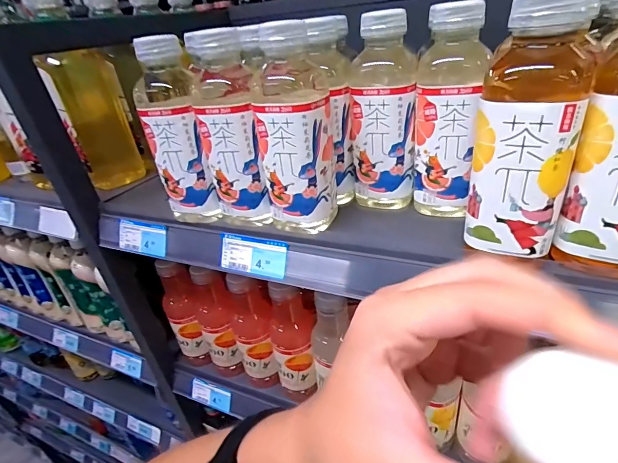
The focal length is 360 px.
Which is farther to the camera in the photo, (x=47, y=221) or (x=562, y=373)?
(x=47, y=221)

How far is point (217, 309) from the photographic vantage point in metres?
0.553

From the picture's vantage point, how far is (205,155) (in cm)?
38.0

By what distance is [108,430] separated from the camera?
110.2cm

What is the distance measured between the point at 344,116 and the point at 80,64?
0.409m

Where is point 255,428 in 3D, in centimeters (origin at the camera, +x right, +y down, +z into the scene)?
(-3.3, 12.3, 22.5)

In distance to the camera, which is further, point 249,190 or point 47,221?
point 47,221

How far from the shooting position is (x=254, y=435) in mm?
223

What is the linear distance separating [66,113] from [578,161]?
0.600m

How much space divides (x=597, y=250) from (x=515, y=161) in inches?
3.56

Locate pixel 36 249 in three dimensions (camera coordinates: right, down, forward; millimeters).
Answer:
(-522, 35, 721)

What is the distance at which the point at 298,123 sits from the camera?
0.313 m

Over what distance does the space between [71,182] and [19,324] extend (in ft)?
1.936

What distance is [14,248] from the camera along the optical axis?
73.9 centimetres

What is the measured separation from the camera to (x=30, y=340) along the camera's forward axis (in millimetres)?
1021

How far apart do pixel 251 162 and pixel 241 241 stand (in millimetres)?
85

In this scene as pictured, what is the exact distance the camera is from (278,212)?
14.58 inches

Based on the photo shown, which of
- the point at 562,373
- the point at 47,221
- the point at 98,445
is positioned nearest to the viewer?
the point at 562,373

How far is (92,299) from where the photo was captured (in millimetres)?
679

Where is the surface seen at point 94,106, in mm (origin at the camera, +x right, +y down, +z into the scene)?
(-319, -186, 558)

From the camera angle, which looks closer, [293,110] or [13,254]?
[293,110]

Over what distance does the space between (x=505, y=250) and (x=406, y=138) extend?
0.146 m

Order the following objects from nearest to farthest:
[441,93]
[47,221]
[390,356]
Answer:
[390,356] → [441,93] → [47,221]
